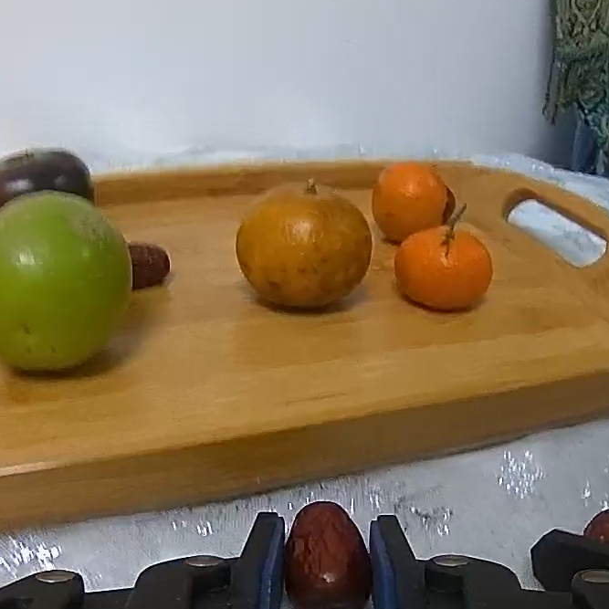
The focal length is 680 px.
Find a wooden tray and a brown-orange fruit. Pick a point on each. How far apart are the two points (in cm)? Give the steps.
Wooden tray: pixel (244, 418), depth ≈ 18.1 cm
Brown-orange fruit: pixel (304, 246), depth ≈ 25.2 cm
Gap across the image ≈ 6.0 cm
Depth gap = 25.2 - 18.1 = 7.1 cm
Straight-line distance = √(gap across the image² + depth gap²) = √(6.0² + 7.1²) = 9.3 cm
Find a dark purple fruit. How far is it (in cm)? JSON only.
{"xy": [28, 176], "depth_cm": 28.9}
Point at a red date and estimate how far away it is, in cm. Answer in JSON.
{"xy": [326, 561], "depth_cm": 13.2}
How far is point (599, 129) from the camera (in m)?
0.645
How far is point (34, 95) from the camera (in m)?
0.585
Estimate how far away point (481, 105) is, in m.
0.772
